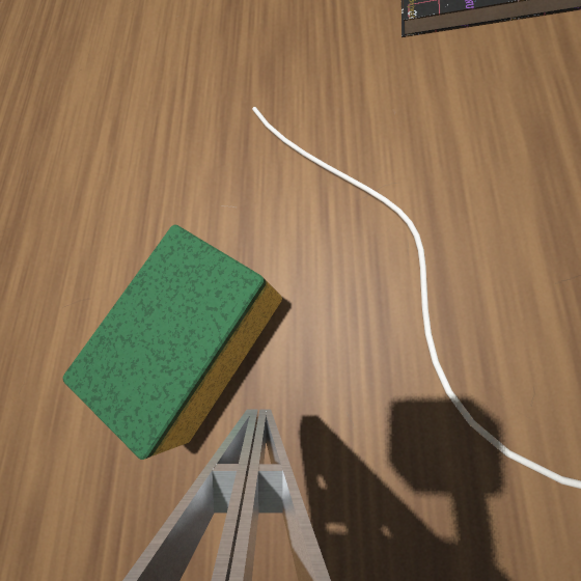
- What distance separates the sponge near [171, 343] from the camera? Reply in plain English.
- The sponge near [171, 343] is at a depth of 5.7 in.
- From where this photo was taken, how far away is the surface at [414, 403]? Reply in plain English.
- The depth of the surface at [414, 403] is 5.9 in.
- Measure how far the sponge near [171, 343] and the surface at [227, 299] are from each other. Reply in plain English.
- Between the sponge near [171, 343] and the surface at [227, 299], the distance is 1.3 in.
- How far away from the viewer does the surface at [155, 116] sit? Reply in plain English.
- The depth at the surface at [155, 116] is 9.6 in.
